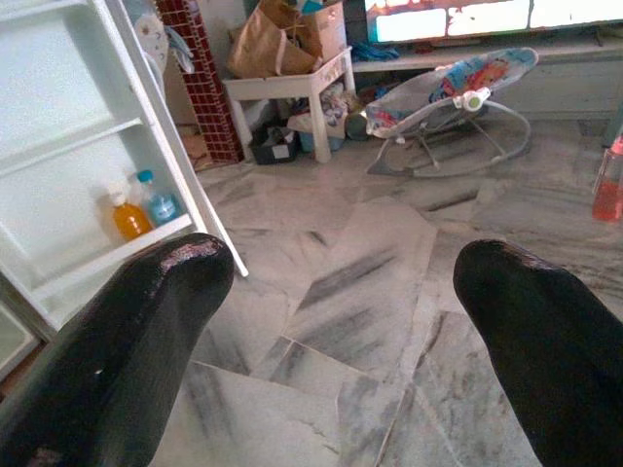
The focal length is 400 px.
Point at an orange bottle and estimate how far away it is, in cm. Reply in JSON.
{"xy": [130, 219], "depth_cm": 82.1}
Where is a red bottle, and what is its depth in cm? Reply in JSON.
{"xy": [608, 184], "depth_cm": 114.0}
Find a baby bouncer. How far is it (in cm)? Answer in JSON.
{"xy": [446, 104], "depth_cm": 142.9}
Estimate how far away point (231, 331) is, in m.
1.107
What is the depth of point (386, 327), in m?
1.019
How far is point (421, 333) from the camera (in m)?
0.986
